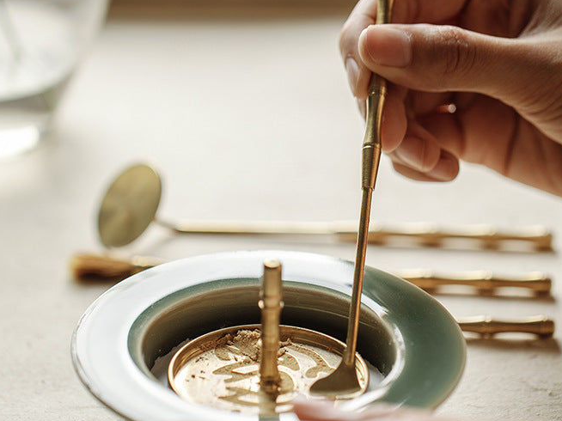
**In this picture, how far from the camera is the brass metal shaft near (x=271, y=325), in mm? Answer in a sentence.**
The brass metal shaft near (x=271, y=325) lies at roughly 375 millimeters from the camera.

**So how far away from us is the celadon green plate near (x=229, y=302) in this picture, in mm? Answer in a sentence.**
The range from the camera to the celadon green plate near (x=229, y=302) is 410 millimeters.

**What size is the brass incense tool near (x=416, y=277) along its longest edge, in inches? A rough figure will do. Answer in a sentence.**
The maximum extent of the brass incense tool near (x=416, y=277) is roughly 7 inches.

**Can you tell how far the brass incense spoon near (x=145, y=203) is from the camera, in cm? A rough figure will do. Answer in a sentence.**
The distance between the lens and the brass incense spoon near (x=145, y=203) is 51 centimeters.

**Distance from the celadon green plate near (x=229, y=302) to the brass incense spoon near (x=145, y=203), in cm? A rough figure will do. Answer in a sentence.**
The distance separating the brass incense spoon near (x=145, y=203) and the celadon green plate near (x=229, y=302) is roughly 11 centimeters.

